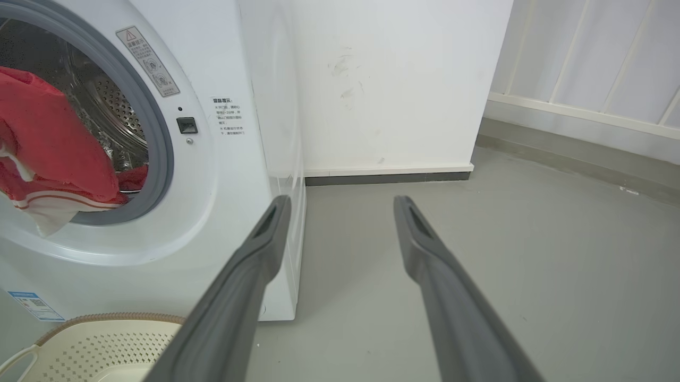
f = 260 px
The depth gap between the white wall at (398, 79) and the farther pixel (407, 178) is 20.8 cm.
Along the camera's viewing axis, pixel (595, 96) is 112.1 cm out.
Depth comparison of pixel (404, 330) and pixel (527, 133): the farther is pixel (527, 133).
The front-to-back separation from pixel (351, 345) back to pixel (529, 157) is 66.0 cm.
